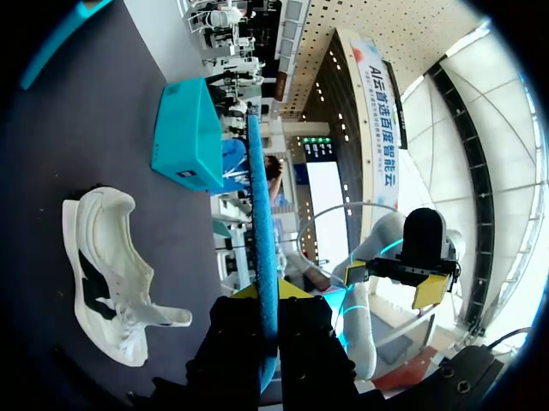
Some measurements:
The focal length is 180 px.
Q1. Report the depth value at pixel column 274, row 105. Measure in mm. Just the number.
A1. 6989

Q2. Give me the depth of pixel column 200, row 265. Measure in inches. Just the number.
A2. 28.3

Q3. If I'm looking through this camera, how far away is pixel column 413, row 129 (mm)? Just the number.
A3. 4128

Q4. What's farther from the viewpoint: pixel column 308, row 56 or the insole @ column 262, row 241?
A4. pixel column 308, row 56

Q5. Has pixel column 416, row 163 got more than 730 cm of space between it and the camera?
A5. no

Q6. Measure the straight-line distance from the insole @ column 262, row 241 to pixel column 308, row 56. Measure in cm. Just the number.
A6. 788.0

